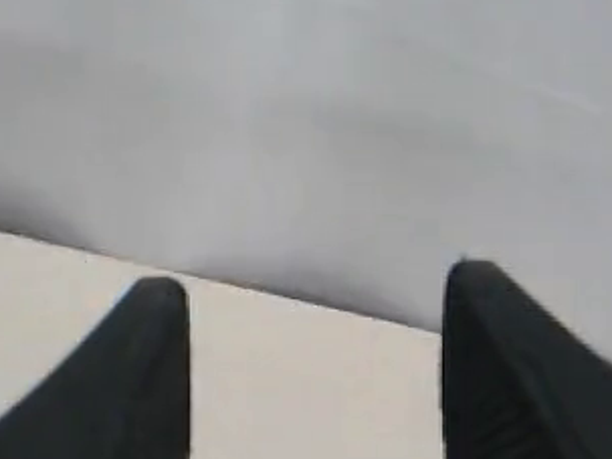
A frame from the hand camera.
<question>Between the surface at [168, 108] and the surface at [154, 373], which is at greater depth?</question>
<answer>the surface at [168, 108]</answer>
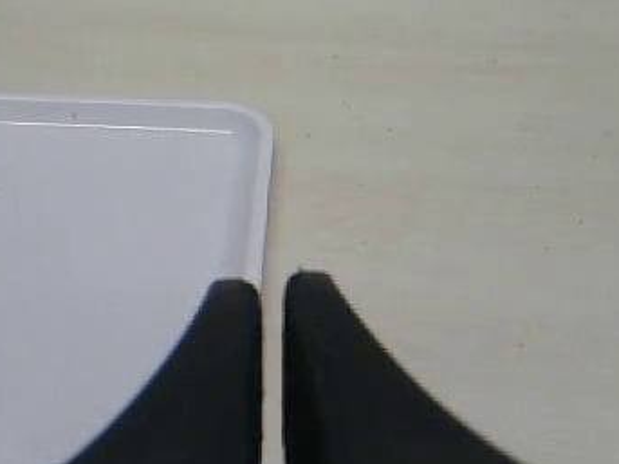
<question>Between the surface at [345, 98] and the surface at [486, 450], which is at greater depth?</question>
<answer>the surface at [345, 98]</answer>
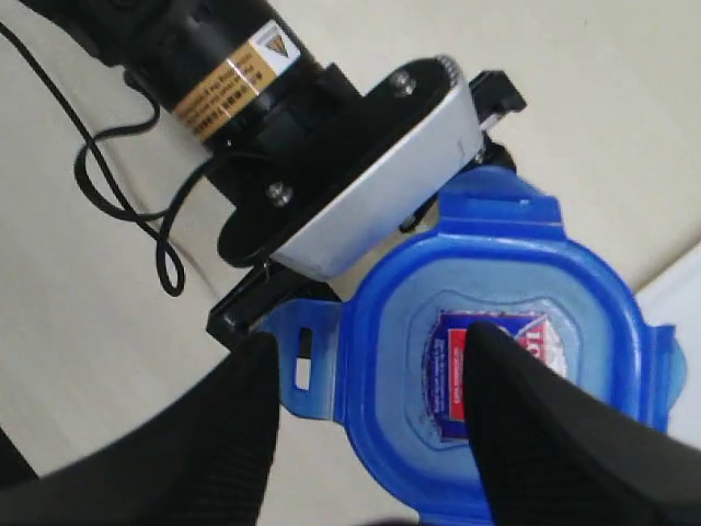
<question>Between the surface at [550, 155] and the surface at [570, 450], which is at greater depth?</question>
<answer>the surface at [550, 155]</answer>
